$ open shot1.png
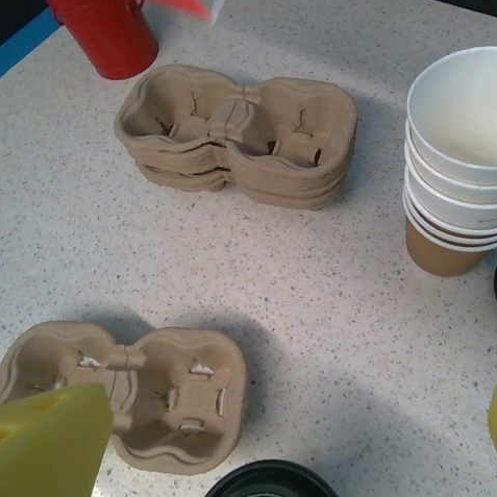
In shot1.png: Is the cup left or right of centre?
right

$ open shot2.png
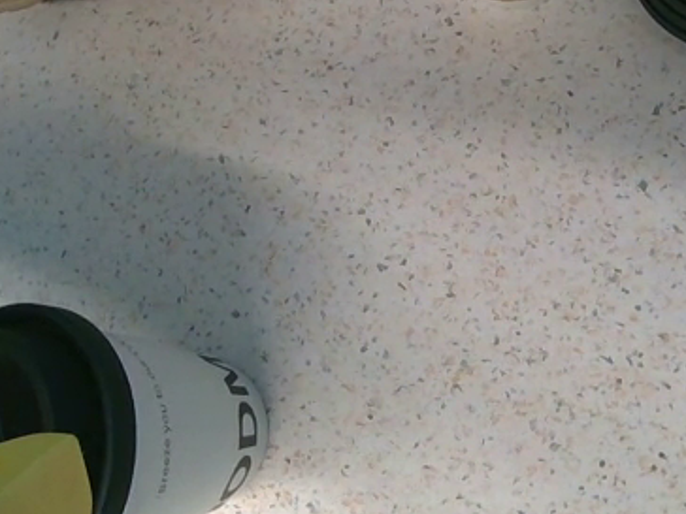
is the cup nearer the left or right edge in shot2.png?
left

